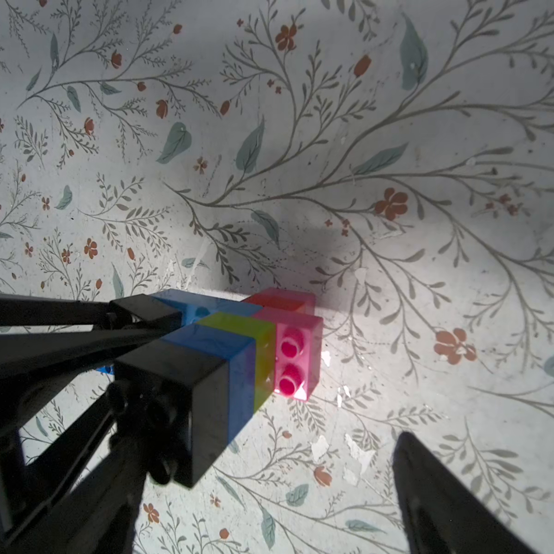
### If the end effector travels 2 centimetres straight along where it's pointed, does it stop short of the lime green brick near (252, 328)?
yes

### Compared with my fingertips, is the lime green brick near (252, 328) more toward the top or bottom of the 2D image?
top

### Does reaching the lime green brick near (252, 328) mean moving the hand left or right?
left

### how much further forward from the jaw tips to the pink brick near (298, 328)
approx. 47 millimetres

